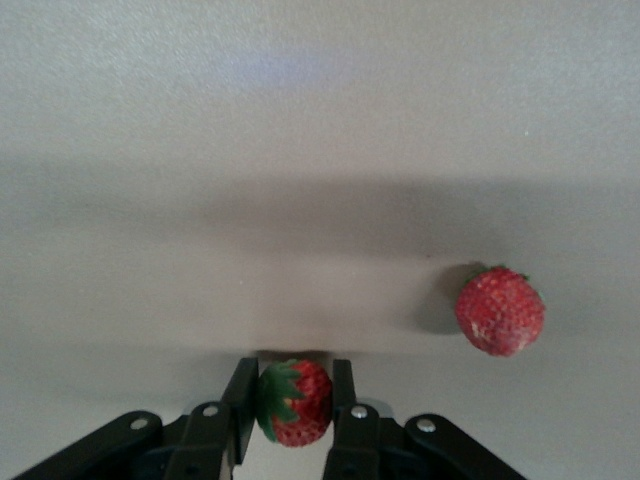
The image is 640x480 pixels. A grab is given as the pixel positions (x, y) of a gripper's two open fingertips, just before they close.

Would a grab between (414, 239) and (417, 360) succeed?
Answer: No

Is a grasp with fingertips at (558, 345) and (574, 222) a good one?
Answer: No

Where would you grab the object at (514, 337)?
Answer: [[471, 225], [503, 358]]

